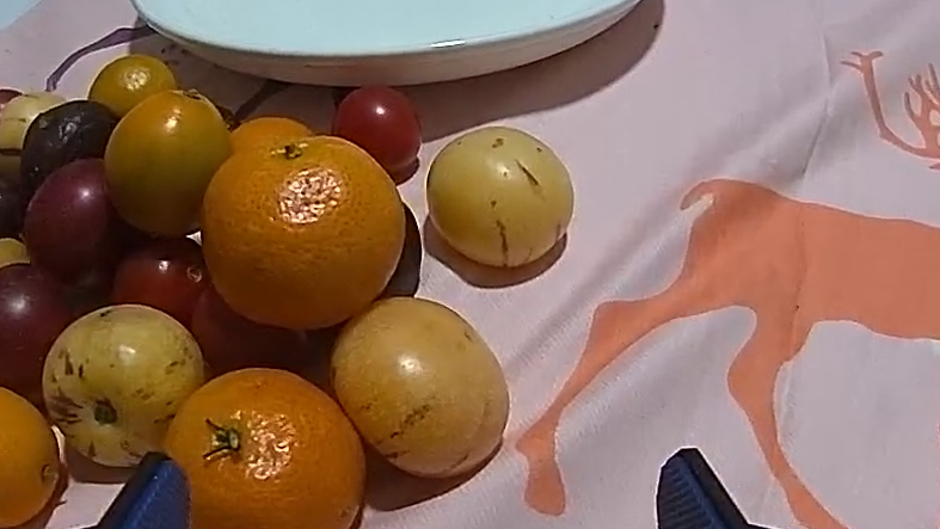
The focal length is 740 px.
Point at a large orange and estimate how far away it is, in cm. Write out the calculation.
Position in the image: (305, 216)
Edges: (204, 254), (403, 215)
Size in pixels = √((403 - 204)² + (254 - 215)²) = 203 px
True size ≈ 4.5 cm
Distance = focal length · true size / size in pixels = 740 · 4.5 / 203 = 16.4 cm
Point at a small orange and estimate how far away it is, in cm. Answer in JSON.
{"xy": [272, 459], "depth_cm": 13.8}
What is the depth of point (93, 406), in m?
0.155
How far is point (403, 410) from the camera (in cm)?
14.8
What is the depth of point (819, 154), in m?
0.234
